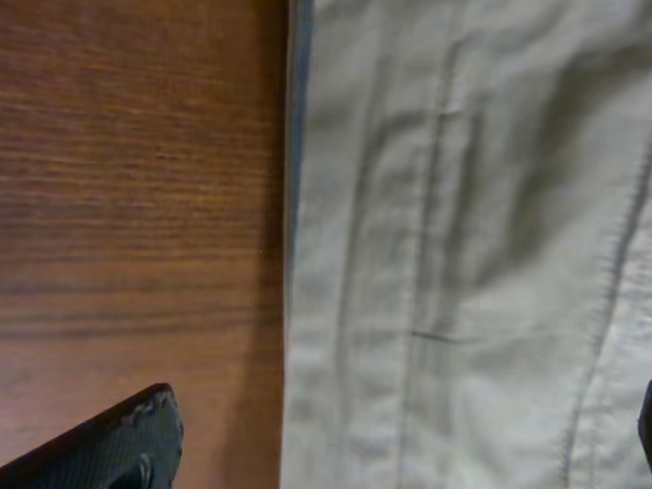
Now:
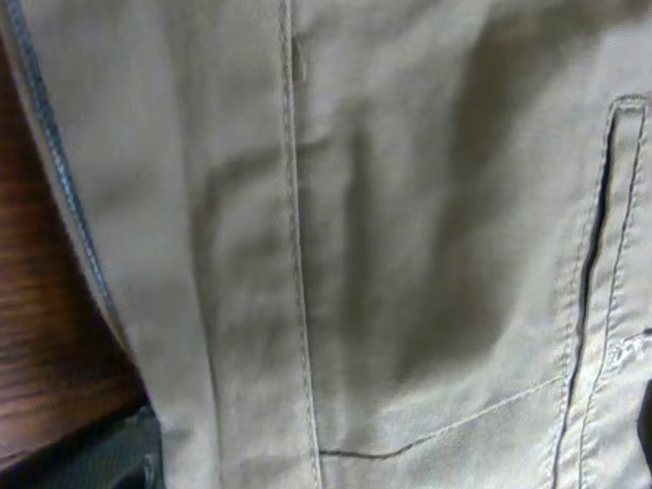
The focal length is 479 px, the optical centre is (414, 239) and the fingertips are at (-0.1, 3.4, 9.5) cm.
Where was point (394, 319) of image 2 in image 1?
[481, 243]
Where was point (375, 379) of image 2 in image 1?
[461, 283]
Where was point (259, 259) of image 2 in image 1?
[401, 184]
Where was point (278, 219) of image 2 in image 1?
[418, 160]
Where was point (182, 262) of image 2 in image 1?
[351, 178]
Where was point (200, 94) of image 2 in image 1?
[391, 69]
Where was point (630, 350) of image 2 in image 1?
[651, 327]
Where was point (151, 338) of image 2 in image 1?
[311, 215]
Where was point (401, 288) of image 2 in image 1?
[490, 222]
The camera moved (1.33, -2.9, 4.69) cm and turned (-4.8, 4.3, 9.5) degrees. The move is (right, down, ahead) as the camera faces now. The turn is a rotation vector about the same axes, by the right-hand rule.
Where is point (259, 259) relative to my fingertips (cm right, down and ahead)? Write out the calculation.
In image 1: (401, 184)
Lens distortion: small
Without the rotation = (401, 184) rotated by (4.8, -4.3, -9.5) degrees = (352, 149)
Shift in y = 149 - 259 = -110 px
Pixels from centre = 149 - 239 = -90 px
Depth = (focal length * move down - pixels from centre * move ahead) / shift = (479 * (-2.9) - (-90) * 4.69) / (-110) = (-1389.1 - (-422.1)) / (-110) = -967 / (-110) = 8.8 cm
Right of the camera = (x - centre x) * depth / focal length = (259 - 414) * 8.8 / 479 = -2.8 cm
Down from the camera = (y - centre y) * depth / focal length = (259 - 239) * 8.8 / 479 = 0.4 cm
From the fingertips = (right, down, depth) - fingertips = (-2.8, 0.4, 8.8) - (-0.1, 3.4, 9.5) = (-2.7, -3.0, -0.7) cm
Between the fingers? no
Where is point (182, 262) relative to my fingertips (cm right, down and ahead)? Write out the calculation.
In image 1: (351, 178)
Lens distortion: small
Without the rotation = (351, 178) rotated by (4.8, -4.3, -9.5) degrees = (300, 150)
Shift in x = 300 - 182 = 118 px
Pixels from centre = 300 - 414 = -114 px
Depth = (focal length * move right - pixels from centre * move ahead) / shift = (479 * 1.33 - (-114) * 4.69) / 118 = (637.07 - (-534.66)) / 118 = 1171.73 / 118 = 9.9 cm
Right of the camera = (x - centre x) * depth / focal length = (182 - 414) * 9.9 / 479 = -4.8 cm
Down from the camera = (y - centre y) * depth / focal length = (262 - 239) * 9.9 / 479 = 0.5 cm
From the fingertips = (right, down, depth) - fingertips = (-4.8, 0.5, 9.9) - (-0.1, 3.4, 9.5) = (-4.7, -2.9, 0.4) cm
Between the fingers? no
